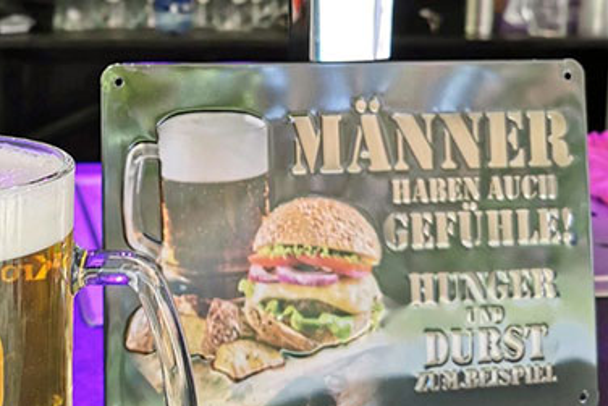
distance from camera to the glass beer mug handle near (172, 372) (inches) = 22.0
